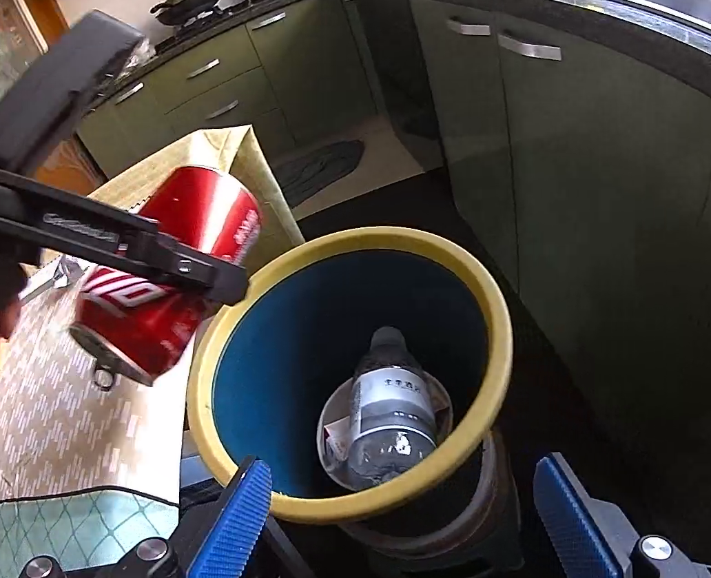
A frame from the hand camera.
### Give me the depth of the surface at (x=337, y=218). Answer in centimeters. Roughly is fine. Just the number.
151

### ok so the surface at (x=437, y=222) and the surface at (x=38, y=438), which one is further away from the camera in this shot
surface at (x=437, y=222)

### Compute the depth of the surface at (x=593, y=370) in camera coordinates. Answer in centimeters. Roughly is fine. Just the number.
66

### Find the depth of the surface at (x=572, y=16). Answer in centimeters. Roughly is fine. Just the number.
34

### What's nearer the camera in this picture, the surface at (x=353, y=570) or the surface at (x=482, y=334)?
surface at (x=482, y=334)

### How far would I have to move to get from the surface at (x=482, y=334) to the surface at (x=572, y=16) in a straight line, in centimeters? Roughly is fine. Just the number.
36

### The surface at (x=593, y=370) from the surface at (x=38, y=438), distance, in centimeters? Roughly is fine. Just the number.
79

